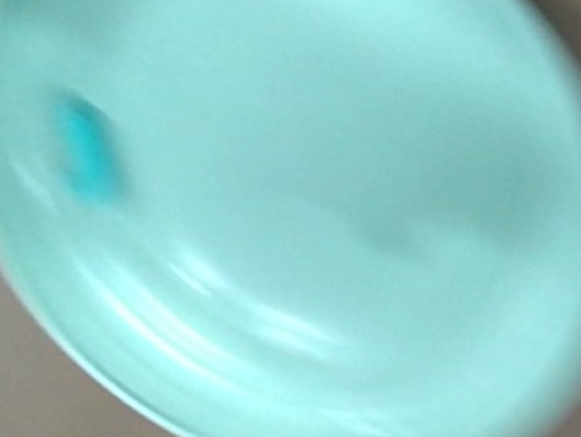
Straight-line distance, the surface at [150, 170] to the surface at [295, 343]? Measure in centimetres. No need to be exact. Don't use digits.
Seven centimetres
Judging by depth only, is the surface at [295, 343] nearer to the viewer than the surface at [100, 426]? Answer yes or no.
Yes
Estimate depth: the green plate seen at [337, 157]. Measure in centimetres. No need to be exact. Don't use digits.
Twenty-six centimetres
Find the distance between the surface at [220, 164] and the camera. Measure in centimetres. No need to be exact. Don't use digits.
Twenty-eight centimetres
